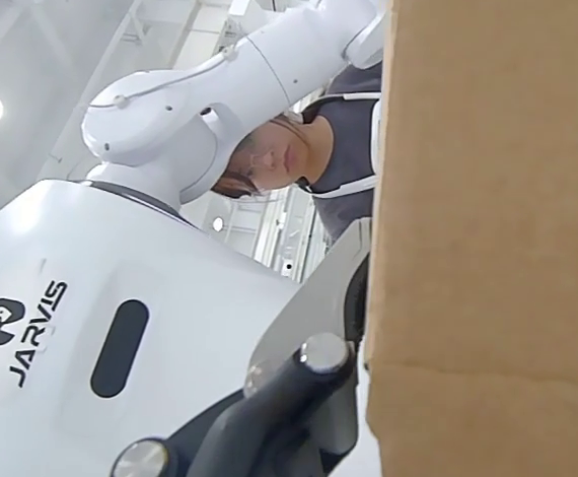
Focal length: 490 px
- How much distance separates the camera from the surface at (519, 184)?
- ~0.069 metres
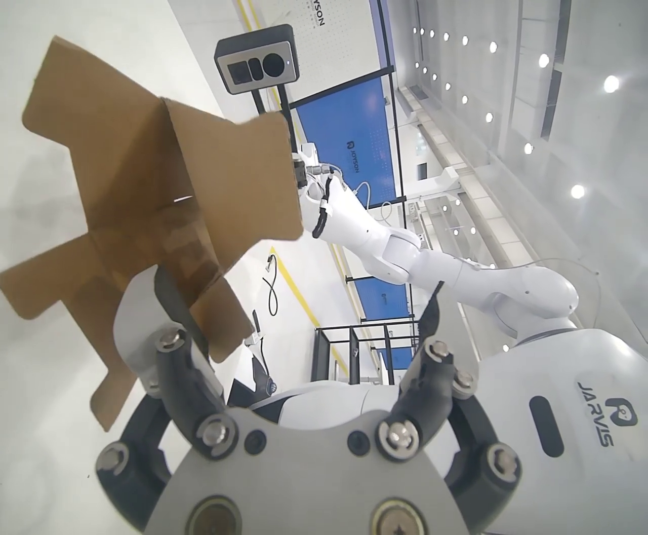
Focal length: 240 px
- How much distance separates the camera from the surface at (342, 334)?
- ~2.915 metres
